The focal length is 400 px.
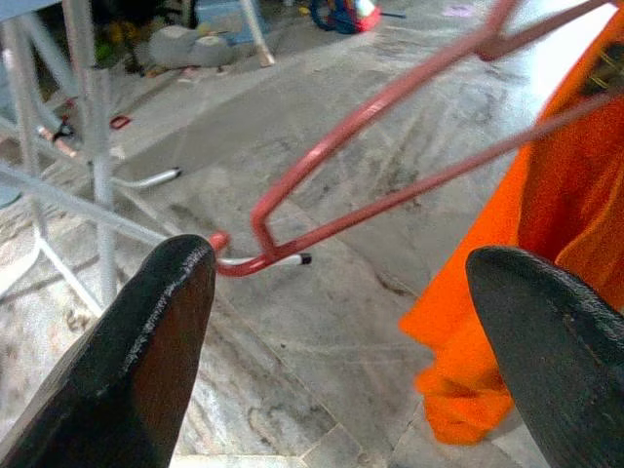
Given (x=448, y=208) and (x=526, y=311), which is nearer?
(x=526, y=311)

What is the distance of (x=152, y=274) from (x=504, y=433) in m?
0.799

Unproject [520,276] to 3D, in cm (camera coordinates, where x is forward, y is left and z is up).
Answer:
(8.2, -4.2, -0.9)

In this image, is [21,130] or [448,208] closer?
[21,130]

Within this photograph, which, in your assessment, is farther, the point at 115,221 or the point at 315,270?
the point at 315,270

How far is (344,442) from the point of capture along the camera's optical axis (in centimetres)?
70.9

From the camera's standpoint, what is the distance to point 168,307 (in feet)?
0.225

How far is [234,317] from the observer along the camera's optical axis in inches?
35.09

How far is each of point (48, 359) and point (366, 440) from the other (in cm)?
71.1

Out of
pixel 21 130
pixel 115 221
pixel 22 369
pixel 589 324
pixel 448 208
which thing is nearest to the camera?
pixel 589 324

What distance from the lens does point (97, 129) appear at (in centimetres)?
56.7

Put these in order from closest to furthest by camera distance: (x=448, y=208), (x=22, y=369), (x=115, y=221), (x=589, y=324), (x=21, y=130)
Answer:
1. (x=589, y=324)
2. (x=115, y=221)
3. (x=21, y=130)
4. (x=22, y=369)
5. (x=448, y=208)

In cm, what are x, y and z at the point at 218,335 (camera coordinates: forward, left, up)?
(86.6, 21.8, -22.7)

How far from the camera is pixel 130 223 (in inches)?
25.65

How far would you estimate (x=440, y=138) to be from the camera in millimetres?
1258

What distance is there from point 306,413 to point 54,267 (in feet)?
2.569

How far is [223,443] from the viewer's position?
2.379 feet

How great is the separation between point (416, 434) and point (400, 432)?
0.097ft

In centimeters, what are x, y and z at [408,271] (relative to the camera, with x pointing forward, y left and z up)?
(93.5, -21.5, -9.1)

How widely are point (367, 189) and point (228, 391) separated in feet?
2.107

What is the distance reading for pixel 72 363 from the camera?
0.058 meters

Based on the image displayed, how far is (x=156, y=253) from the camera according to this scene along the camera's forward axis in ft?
0.274

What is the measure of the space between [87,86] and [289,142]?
797 millimetres
